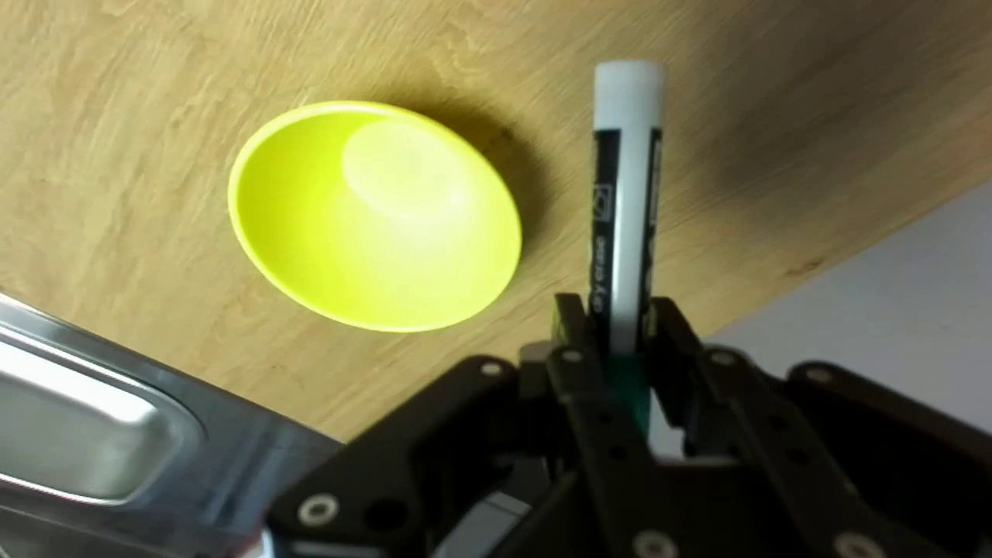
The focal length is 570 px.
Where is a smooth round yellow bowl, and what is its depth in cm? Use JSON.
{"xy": [311, 215], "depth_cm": 37.4}
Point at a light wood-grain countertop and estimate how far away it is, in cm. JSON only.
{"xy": [115, 156], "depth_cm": 39.4}
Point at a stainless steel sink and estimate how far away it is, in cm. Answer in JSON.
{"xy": [70, 442], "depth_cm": 67.4}
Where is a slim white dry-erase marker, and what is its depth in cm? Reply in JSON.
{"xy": [629, 194], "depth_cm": 14.0}
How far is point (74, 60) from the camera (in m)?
0.349
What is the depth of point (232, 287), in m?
0.476
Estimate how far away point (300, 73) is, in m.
0.349
